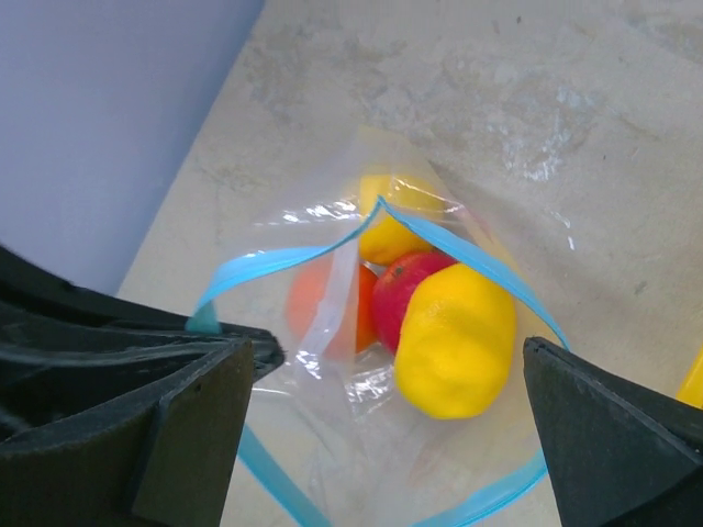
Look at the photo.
* **depth at the spot at (461, 402) (inches):** 9
* **camera depth of the spot at (588, 492) (inches):** 4
* **camera-to-spot at (609, 495) distance (inches):** 3
* **camera-to-spot at (14, 101) distance (inches):** 18
* **line length the spot at (71, 133) to the spot at (588, 492) (inches):** 21
* **camera-to-spot at (646, 328) distance (inches):** 11
